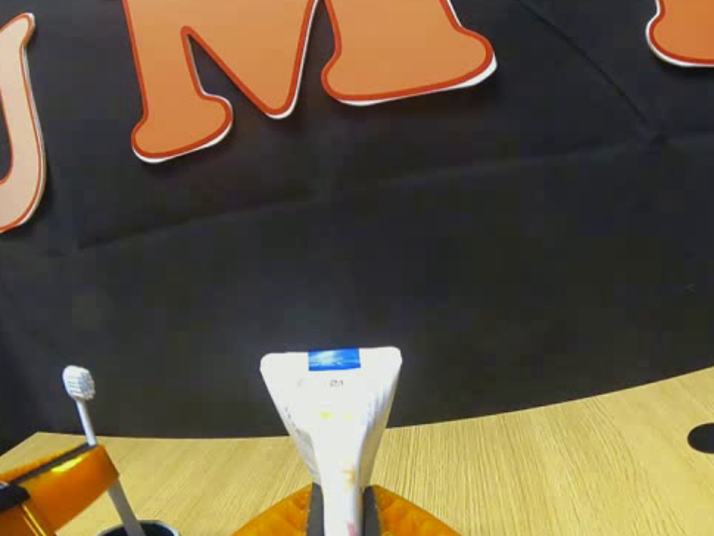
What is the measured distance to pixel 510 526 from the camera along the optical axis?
285 millimetres

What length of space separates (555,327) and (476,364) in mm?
88

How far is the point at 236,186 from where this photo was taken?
41.7 centimetres

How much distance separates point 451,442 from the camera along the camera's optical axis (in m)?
0.427

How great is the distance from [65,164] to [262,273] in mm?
274

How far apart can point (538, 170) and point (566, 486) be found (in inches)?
11.64

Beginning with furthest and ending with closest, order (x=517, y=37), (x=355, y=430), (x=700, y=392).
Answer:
(x=700, y=392) → (x=517, y=37) → (x=355, y=430)

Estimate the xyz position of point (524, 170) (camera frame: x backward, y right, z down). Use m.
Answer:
(-0.369, 0.141, -0.094)

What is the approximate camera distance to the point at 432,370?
1.473 feet

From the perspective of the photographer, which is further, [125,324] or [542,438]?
[125,324]

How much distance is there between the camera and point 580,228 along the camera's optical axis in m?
0.377

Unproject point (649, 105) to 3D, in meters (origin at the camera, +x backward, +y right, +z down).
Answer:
(-0.325, 0.253, -0.161)

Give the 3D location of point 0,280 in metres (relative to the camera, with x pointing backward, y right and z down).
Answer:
(-0.516, -0.494, 0.014)

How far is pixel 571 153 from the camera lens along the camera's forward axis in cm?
35.6

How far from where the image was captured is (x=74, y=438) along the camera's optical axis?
568mm

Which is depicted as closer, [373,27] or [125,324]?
[373,27]

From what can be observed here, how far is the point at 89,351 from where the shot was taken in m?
0.518

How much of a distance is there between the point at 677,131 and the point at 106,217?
0.571 meters

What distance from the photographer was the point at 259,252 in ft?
1.432

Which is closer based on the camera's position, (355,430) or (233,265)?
(355,430)

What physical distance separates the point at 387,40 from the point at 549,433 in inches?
16.69

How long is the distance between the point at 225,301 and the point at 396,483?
10.26 inches

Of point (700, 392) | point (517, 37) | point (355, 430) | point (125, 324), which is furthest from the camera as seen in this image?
point (125, 324)
